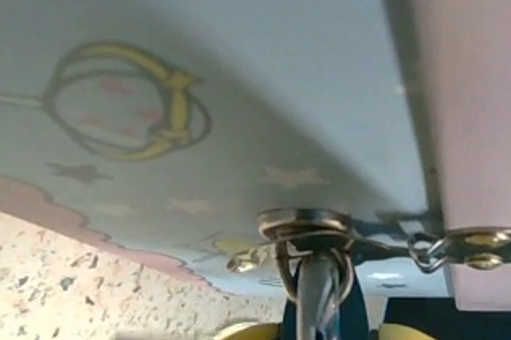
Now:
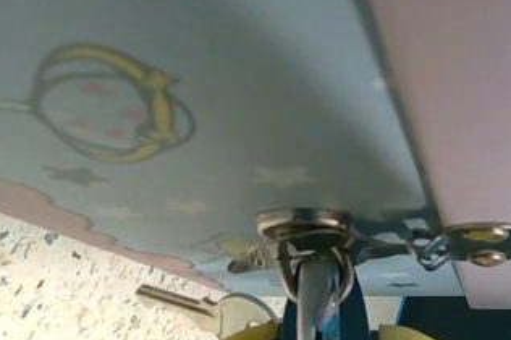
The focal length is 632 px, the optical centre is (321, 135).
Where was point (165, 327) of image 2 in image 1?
out of view
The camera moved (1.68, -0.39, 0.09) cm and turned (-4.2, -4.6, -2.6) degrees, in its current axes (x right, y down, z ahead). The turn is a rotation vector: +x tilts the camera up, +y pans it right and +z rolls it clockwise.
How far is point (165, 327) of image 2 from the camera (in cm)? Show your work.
Same point in image 1: out of view, so can't triangulate
Depth by eye ≈ 21.3 cm
